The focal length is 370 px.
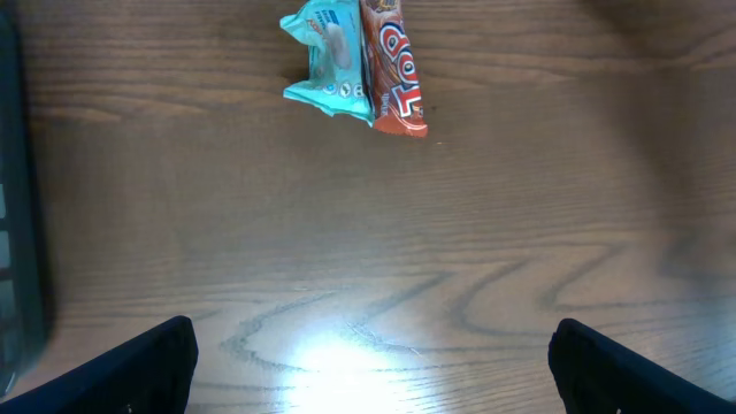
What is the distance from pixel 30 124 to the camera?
32.0 cm

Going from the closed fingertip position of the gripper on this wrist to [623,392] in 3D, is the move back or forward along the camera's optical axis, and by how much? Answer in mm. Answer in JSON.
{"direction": "back", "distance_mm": 27}

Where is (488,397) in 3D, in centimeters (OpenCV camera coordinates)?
(11.5, 18.5, 36.2)

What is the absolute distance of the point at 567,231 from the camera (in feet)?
1.248

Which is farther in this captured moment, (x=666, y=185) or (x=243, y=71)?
(x=666, y=185)

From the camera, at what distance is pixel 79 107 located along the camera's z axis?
32.6 centimetres

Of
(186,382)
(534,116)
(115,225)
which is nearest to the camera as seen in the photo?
(186,382)

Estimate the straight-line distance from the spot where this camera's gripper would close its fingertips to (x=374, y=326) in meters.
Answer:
0.267

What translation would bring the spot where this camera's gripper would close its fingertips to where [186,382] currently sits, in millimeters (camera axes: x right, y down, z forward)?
(-47, 12, 2)

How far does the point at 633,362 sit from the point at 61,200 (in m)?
0.407

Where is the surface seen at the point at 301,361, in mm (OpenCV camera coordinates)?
(-63, 141, 341)

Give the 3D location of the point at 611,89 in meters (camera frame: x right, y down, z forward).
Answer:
(0.256, -0.127, 0.394)

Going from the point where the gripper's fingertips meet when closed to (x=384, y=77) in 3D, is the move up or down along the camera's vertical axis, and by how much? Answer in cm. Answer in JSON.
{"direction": "up", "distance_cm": 14.9}

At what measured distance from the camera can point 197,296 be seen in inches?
13.08

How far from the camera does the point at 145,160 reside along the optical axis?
1.087 ft

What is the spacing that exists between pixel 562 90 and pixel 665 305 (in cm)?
25.2

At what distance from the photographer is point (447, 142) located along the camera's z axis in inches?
14.49

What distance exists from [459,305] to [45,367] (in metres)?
0.368

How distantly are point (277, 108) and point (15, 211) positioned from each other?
21.9 cm

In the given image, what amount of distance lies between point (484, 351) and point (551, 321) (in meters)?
0.076

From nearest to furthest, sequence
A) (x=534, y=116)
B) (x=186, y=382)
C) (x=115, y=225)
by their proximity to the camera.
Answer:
(x=186, y=382)
(x=115, y=225)
(x=534, y=116)

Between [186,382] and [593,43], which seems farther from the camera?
[593,43]

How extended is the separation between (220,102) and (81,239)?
6.68 inches

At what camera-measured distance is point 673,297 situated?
393 mm

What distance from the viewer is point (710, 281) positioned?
0.399 m

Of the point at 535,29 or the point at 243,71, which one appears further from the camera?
the point at 535,29

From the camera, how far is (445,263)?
363 mm
